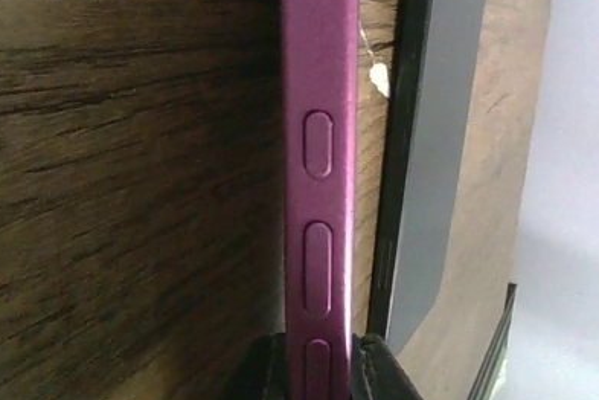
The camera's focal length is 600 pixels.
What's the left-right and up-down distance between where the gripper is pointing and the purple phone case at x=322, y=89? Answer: 0.0in to the right and 1.9in up
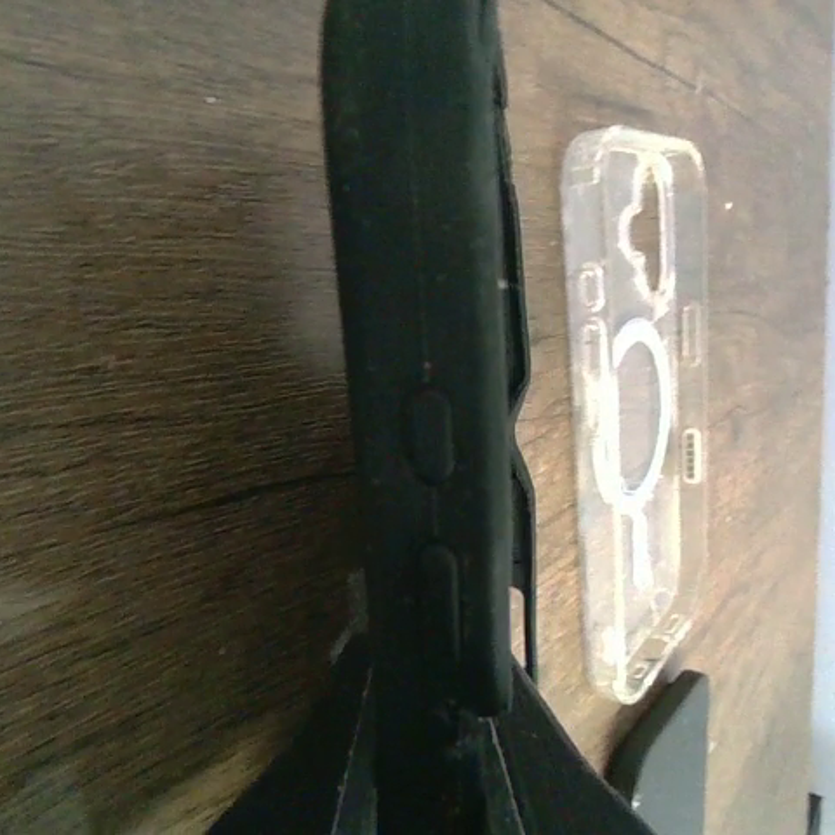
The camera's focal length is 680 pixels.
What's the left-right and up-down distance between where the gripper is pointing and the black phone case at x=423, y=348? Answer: 0.0in to the left and 2.2in up
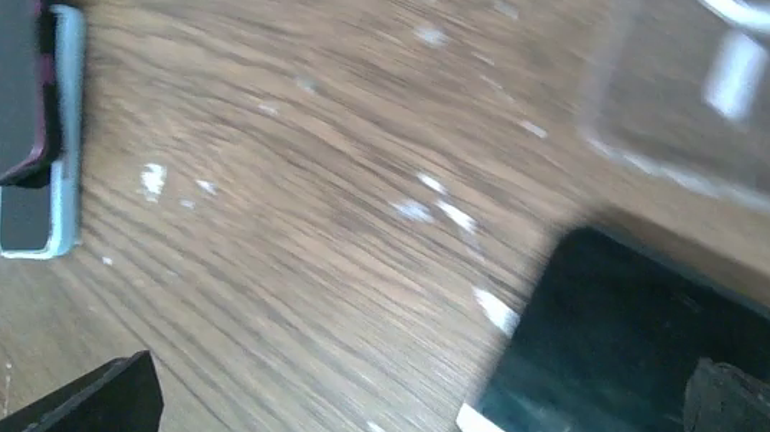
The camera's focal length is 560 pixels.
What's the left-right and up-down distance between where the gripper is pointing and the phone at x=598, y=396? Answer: 2.0in to the right and 2.1in down
